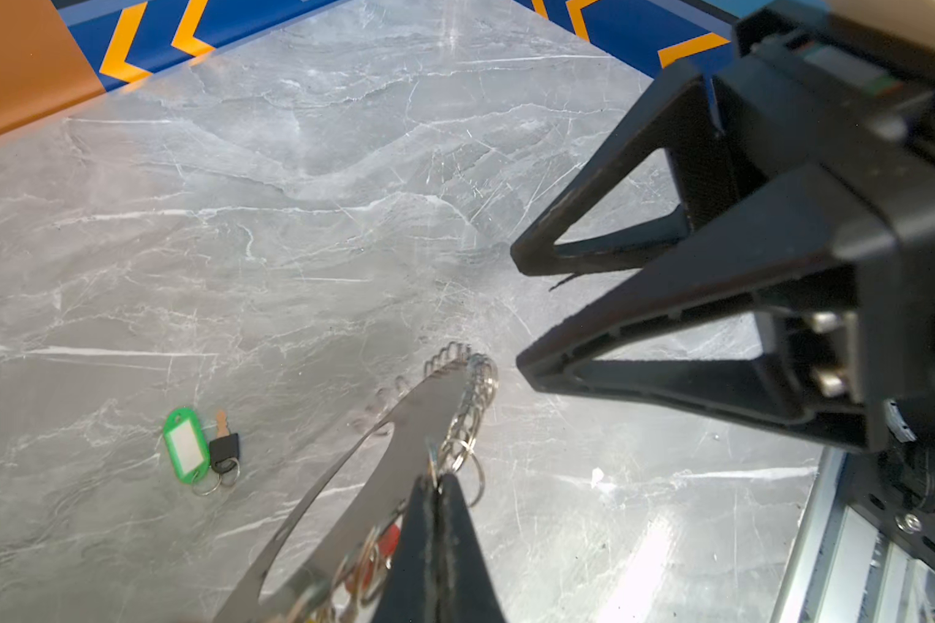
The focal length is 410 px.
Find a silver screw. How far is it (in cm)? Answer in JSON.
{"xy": [907, 521], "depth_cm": 28.5}
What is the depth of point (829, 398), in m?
0.093
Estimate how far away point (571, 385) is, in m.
0.120
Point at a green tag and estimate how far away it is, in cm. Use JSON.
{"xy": [180, 432], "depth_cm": 28.1}
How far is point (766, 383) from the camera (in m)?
0.105
